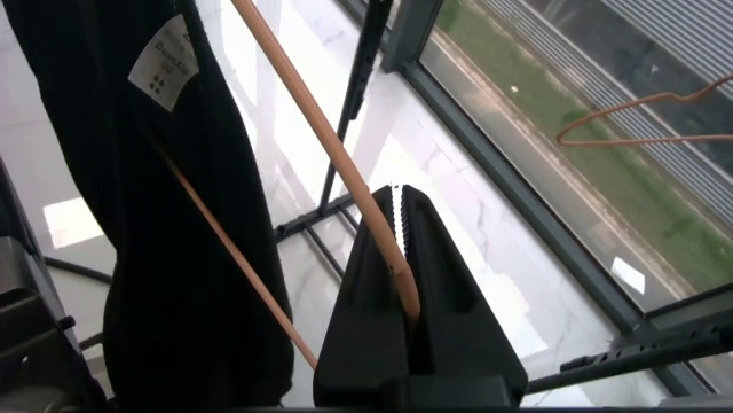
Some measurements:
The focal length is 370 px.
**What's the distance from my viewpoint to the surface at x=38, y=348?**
0.280 m

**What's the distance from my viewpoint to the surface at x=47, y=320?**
0.282 m

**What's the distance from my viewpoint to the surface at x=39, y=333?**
0.281 m

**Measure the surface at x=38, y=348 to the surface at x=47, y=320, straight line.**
0.021 m

